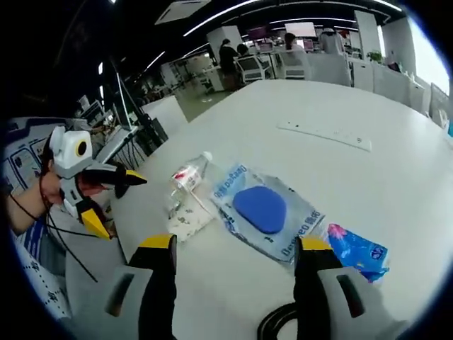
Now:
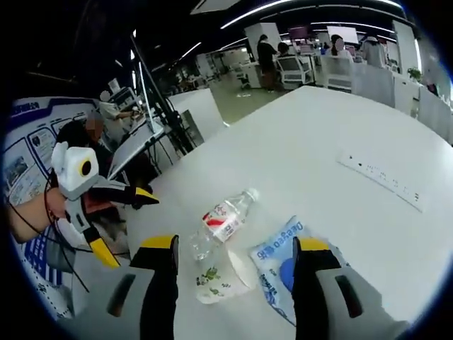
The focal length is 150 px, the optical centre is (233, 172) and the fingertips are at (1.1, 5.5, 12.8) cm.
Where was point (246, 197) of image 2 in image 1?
[202, 158]
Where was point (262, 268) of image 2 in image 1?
[220, 204]
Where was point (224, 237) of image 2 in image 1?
[188, 187]
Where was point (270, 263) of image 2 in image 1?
[225, 199]
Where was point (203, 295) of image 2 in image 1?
[174, 226]
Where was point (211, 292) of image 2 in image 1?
[179, 221]
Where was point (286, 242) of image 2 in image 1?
[235, 182]
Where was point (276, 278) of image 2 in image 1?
[231, 209]
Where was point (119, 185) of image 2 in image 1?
[110, 168]
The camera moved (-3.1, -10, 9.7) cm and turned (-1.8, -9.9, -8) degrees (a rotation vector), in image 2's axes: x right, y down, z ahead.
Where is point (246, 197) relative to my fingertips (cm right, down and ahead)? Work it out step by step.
Match in image 1: (202, 158)
Lens distortion: small
With the camera's turn undone = (202, 158) rotated by (1.8, 9.9, 8) degrees = (231, 151)
Parallax in y = 151 - 197 = -46 px
Pixels from centre = 151 - 172 = -21 px
Depth = (focal length · move down - pixels from centre · move ahead) / parallax = (150 · (-10) - (-21) · 9.7) / (-46) = (-1500 - (-203.7)) / (-46) = -1296.3 / (-46) = 28.2 cm
Right of the camera = (x - centre x) · depth / focal length = (246 - 233) · 28.2 / 150 = 2.4 cm
Down from the camera = (y - centre y) · depth / focal length = (197 - 172) · 28.2 / 150 = 4.7 cm
Offset = (right, down, depth) - fingertips = (2.4, 4.7, 28.2) - (1.1, 5.5, 12.8) = (1.3, -0.8, 15.4) cm
Is that point where the fingertips would close? no
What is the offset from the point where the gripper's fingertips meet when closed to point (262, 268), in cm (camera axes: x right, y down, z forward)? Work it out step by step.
Match in image 1: (220, 204)
Lens distortion: too large to triangulate
Depth by eye ≈ 20.0 cm
Right of the camera ≈ 4.7 cm
Down from the camera ≈ 15.3 cm
Offset = (right, down, depth) - fingertips = (4.7, 15.3, 20.0) - (1.1, 5.5, 12.8) = (3.6, 9.8, 7.2) cm
Is that point where the fingertips would close? no
